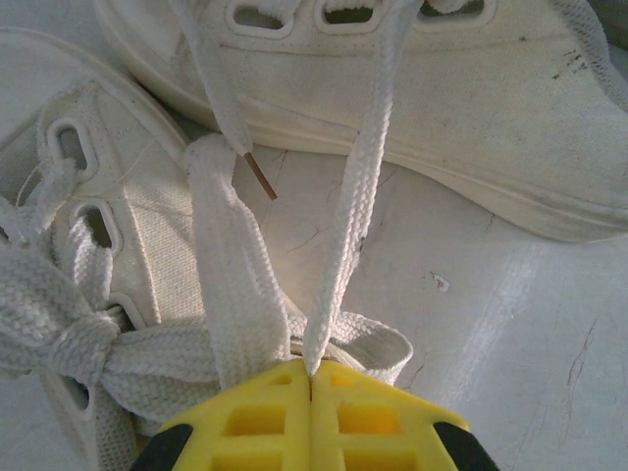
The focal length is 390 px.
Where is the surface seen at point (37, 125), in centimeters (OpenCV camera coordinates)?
(-8.7, -3.6, 12.2)

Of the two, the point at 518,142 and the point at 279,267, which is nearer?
the point at 518,142

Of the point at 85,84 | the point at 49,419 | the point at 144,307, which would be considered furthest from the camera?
the point at 49,419

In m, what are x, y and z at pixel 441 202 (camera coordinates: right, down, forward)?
(0.061, -0.016, 0.176)

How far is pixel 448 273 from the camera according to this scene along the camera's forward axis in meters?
0.17

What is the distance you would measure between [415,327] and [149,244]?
11.9cm

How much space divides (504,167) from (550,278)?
6.6 cm

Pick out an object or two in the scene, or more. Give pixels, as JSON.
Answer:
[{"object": "white lace", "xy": [354, 196]}]

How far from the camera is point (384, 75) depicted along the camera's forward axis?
0.292ft

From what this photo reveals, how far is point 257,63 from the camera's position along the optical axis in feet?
0.44

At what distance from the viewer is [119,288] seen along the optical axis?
0.10 meters

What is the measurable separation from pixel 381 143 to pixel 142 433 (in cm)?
8.8

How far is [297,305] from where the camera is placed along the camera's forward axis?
17.3 cm

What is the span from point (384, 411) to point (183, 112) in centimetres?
15.1

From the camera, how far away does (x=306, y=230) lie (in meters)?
0.17

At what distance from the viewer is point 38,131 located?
0.397ft

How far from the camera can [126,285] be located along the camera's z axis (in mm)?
102

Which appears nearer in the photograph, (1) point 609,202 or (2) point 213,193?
(2) point 213,193
